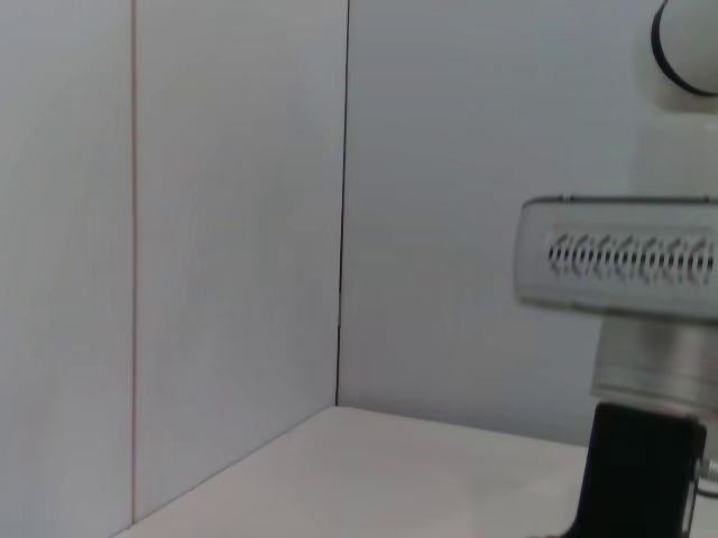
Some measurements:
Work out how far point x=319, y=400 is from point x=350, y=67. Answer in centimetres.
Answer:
41.2
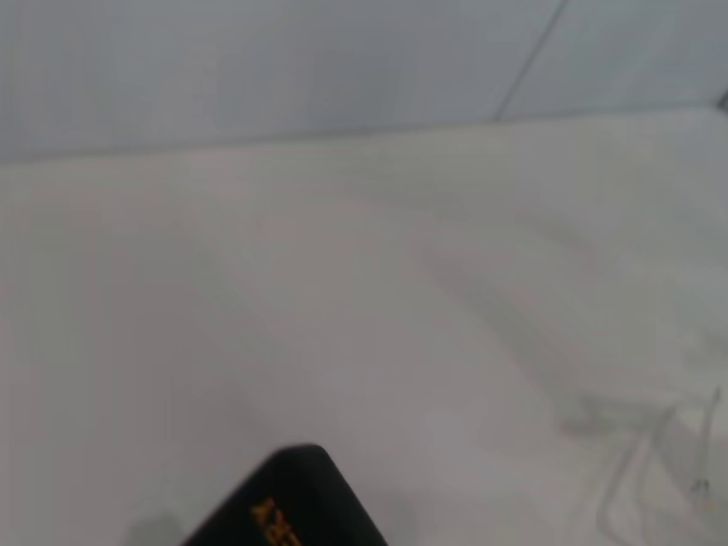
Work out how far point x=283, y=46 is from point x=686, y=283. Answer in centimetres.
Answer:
33.3
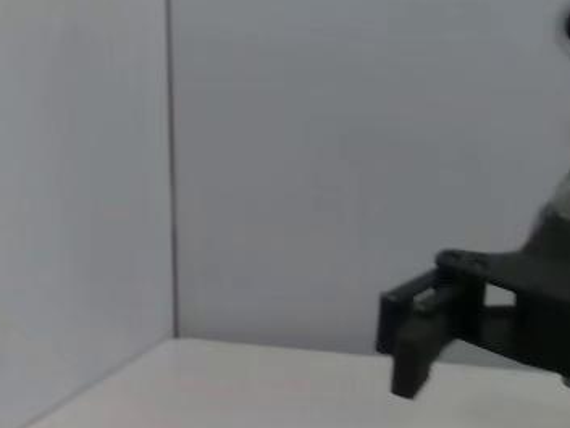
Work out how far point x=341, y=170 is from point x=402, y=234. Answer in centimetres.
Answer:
8.0
